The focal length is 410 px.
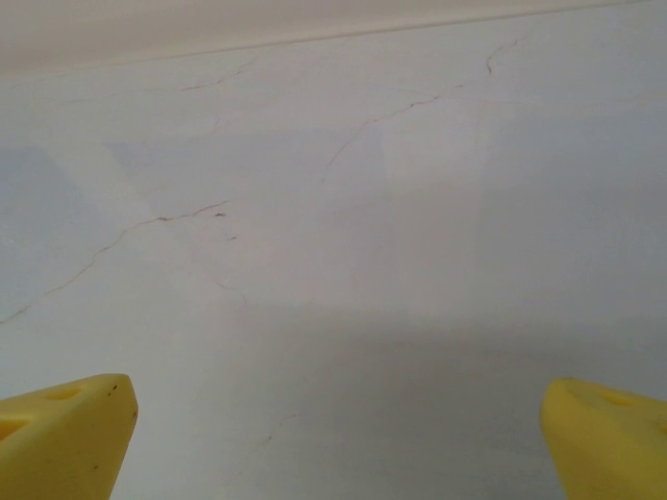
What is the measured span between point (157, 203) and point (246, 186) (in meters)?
0.064

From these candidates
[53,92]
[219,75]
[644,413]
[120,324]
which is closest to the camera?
[644,413]

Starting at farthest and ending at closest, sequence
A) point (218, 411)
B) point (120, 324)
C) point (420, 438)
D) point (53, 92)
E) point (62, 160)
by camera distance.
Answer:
1. point (53, 92)
2. point (62, 160)
3. point (120, 324)
4. point (218, 411)
5. point (420, 438)

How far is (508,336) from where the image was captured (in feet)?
0.562

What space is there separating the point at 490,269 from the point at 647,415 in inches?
4.92

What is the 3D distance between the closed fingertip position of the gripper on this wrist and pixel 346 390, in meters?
0.082

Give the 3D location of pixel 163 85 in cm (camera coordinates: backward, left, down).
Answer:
(-38.9, 16.0, -15.6)

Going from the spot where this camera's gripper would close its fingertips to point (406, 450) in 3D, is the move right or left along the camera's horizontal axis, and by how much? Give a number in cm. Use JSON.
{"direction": "right", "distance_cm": 2.7}

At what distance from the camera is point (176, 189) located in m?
0.283

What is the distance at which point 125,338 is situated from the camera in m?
0.212

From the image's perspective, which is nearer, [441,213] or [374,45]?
[441,213]

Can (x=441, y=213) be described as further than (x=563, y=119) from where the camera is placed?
No

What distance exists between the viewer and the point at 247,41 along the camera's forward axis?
42.5cm

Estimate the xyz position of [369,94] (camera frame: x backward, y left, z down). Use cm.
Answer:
(-30.7, -3.0, -11.6)

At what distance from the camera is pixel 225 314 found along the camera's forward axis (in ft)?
0.683

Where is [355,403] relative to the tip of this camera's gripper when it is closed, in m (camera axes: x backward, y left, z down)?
(-0.073, -0.009, 0.029)

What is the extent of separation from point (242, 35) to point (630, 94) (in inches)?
13.87

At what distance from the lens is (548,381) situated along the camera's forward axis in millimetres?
157

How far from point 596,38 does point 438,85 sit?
120mm

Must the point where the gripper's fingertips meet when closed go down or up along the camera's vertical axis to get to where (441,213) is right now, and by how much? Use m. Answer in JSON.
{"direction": "up", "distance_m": 0.053}

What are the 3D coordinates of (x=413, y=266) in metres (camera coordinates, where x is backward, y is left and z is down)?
(-0.203, -0.041, 0.009)

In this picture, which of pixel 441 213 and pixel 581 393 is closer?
pixel 581 393

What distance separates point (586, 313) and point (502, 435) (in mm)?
65

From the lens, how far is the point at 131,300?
0.744 ft

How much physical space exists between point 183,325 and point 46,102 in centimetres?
36.4

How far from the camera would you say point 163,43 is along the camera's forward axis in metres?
0.451

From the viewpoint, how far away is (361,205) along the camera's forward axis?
0.237m
